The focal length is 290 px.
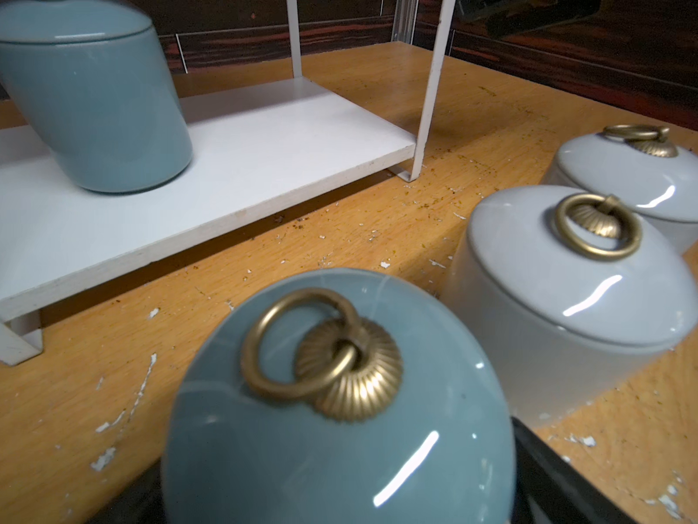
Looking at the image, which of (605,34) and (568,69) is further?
(568,69)

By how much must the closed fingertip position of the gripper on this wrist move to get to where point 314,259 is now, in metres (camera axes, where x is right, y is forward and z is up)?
(-0.024, 0.108, 0.053)

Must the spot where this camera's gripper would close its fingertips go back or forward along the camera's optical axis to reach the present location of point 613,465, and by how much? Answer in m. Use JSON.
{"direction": "forward", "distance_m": 0.033}

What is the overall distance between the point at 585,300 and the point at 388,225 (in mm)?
157

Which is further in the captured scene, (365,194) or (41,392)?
(365,194)

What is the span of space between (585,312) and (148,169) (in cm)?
21.9

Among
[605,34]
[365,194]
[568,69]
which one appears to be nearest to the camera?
[365,194]

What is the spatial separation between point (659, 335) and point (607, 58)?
613 mm

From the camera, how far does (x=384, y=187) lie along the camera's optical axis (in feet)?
0.882

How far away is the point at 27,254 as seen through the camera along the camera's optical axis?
0.474 ft

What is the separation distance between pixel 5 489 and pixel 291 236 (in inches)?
6.70

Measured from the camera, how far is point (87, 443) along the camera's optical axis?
0.411 feet

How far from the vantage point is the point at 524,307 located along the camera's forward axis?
0.090 meters

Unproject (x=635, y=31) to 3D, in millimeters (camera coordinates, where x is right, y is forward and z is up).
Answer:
(434, 442, 327)

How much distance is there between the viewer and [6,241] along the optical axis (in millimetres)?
150

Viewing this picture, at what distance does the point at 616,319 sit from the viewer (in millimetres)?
83

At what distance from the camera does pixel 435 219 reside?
0.788ft

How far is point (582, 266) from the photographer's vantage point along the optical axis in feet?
0.284

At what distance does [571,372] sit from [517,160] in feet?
0.937

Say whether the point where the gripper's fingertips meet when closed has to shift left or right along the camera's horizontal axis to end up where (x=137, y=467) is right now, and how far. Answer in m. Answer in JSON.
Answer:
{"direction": "left", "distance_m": 0.088}

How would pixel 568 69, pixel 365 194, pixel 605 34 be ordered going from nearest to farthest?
1. pixel 365 194
2. pixel 605 34
3. pixel 568 69

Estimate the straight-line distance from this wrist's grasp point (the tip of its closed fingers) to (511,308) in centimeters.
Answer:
6.4

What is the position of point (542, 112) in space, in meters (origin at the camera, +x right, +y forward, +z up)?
(0.279, 0.422, 0.202)

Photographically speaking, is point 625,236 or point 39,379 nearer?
point 625,236

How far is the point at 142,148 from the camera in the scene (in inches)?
6.66

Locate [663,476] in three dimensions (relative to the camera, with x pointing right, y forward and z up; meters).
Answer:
(0.138, 0.126, -0.088)

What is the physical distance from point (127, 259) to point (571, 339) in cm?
19.1
